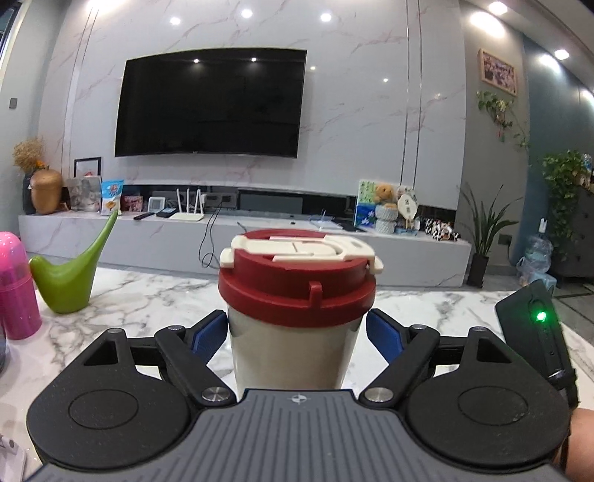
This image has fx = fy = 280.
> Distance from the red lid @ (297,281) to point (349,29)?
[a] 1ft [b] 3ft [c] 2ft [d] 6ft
d
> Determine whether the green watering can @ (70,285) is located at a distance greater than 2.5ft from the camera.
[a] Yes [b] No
b
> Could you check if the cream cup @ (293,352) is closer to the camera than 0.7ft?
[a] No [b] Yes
b
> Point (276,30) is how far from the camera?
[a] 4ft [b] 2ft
a
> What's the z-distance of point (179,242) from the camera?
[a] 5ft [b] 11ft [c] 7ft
a
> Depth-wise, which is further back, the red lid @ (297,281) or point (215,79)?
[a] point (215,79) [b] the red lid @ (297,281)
a
